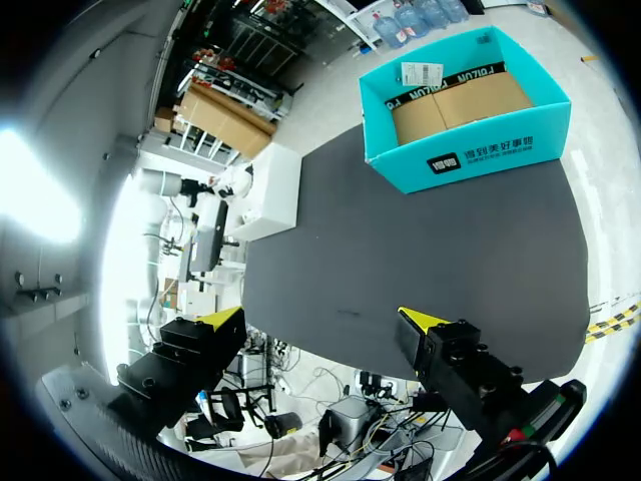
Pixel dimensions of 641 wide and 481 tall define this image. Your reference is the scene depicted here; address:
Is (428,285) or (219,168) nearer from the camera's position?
(428,285)

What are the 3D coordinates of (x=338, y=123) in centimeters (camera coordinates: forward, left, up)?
(201.9, -16.9, 118.9)

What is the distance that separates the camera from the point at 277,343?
5.999 ft

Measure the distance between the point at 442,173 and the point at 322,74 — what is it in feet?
11.03

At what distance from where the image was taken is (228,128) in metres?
3.07

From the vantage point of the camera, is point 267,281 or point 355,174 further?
point 267,281

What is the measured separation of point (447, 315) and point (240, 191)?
73.0 cm

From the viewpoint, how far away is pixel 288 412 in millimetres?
1560

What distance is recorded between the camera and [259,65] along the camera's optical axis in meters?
3.49

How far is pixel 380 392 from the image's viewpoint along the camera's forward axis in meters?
0.92

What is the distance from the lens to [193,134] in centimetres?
395.0

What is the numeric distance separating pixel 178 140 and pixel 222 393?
17.662 feet

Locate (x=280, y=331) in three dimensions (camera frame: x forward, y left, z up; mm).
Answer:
(681, 144, -332)

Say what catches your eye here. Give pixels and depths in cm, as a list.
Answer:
- teal box (466, 110): 34.8 cm
- white shoebox (275, 189): 70.0 cm
- mat (402, 242): 43.9 cm
- tag (423, 69): 35.1 cm

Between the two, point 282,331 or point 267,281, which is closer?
point 282,331

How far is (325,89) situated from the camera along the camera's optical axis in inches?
95.75

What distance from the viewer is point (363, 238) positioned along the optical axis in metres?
0.52

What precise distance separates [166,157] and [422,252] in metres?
5.57
